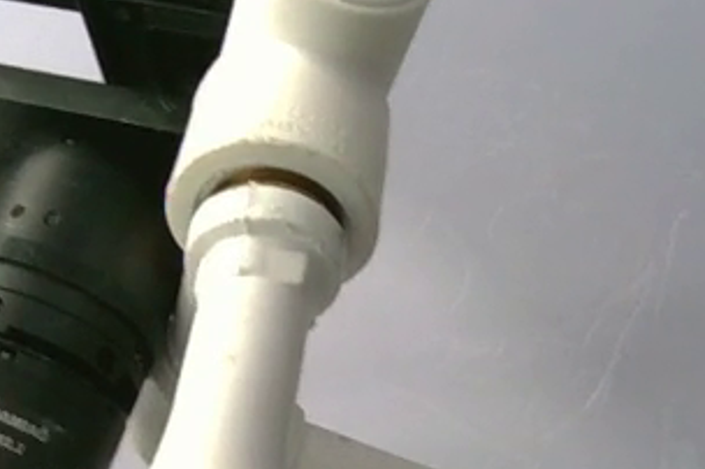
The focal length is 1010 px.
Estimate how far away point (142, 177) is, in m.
0.242
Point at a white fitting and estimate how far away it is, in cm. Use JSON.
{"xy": [291, 105], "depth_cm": 16.7}
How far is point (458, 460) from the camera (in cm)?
63.0
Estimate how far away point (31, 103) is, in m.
0.239
